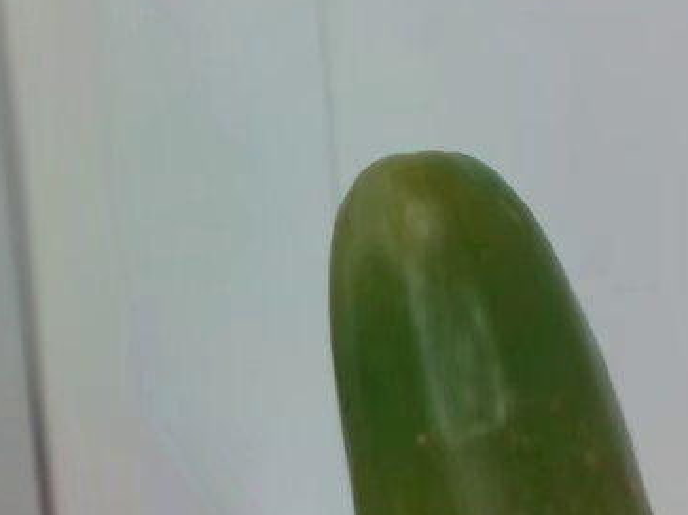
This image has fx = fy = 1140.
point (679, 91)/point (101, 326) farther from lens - point (101, 326)
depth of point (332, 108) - 569 millimeters
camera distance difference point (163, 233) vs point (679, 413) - 387 millimeters
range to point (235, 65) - 651 millimeters
